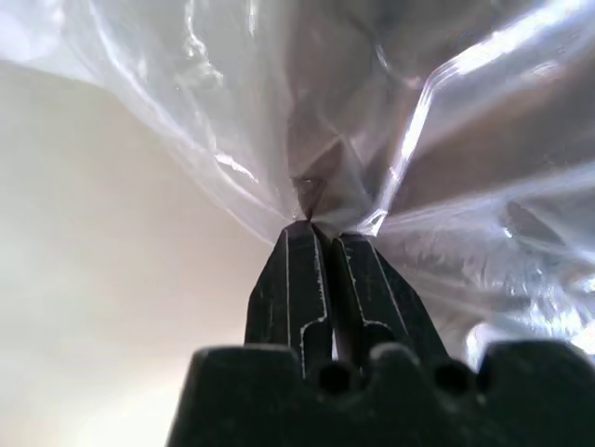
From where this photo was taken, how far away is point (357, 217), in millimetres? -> About 99mm.
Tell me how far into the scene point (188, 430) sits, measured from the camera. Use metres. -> About 0.049m.
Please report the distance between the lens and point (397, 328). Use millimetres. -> About 65mm.
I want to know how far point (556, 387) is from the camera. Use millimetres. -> About 52mm.
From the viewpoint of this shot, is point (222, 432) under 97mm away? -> Yes.
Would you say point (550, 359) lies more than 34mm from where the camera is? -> Yes.
